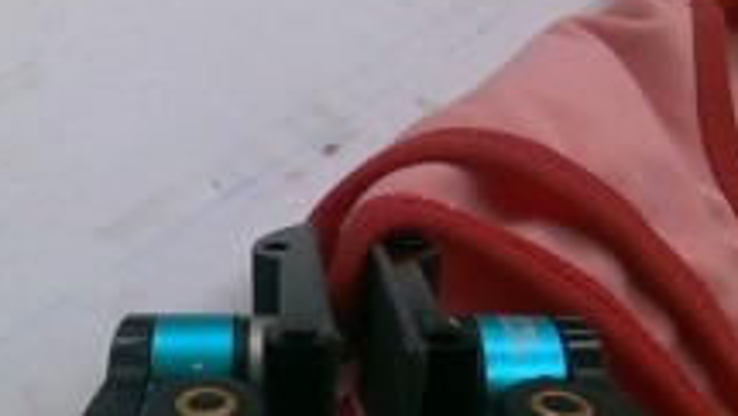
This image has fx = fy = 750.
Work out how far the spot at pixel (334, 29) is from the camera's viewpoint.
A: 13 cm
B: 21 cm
B
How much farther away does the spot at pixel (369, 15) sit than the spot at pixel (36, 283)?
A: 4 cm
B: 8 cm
B
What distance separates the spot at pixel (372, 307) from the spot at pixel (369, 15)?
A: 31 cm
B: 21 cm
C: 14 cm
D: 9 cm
C
